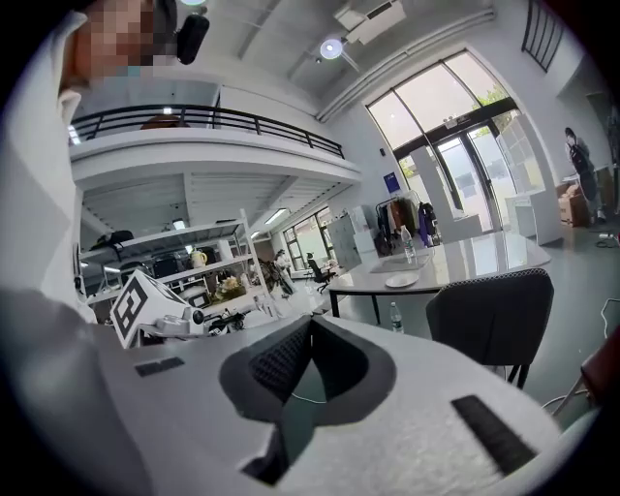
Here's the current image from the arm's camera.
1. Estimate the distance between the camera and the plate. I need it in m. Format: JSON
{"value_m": 0.60}
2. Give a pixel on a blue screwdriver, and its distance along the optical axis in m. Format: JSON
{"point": null, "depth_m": null}
